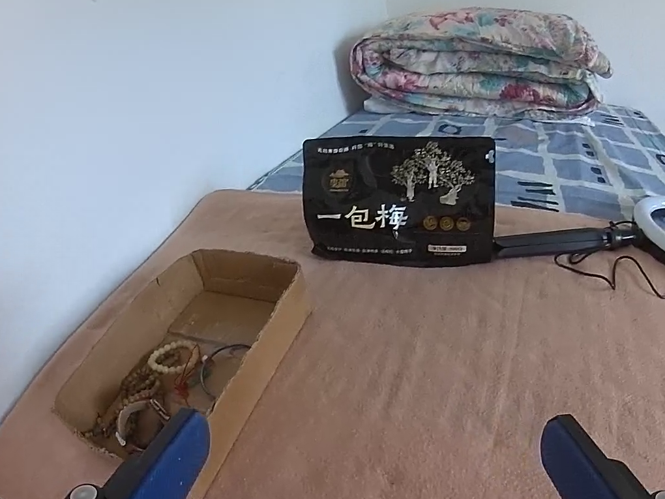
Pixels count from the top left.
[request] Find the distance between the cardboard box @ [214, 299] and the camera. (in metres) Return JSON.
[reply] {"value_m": 0.47}
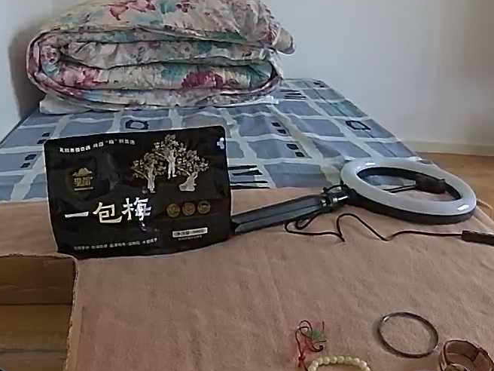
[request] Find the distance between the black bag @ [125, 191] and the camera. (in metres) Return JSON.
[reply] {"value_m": 0.58}
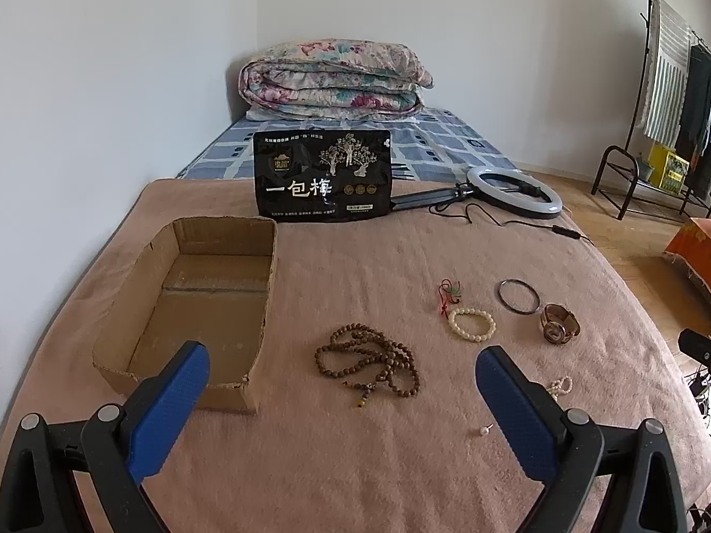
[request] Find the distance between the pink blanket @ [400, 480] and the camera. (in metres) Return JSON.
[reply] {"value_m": 0.23}
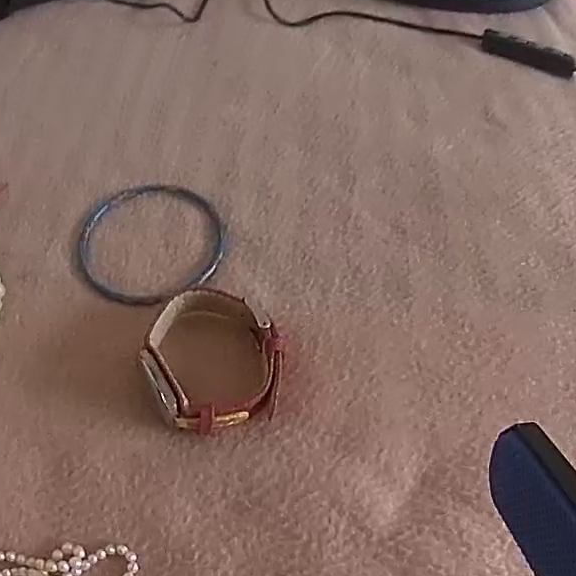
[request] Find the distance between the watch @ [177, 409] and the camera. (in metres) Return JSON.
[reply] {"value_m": 0.23}
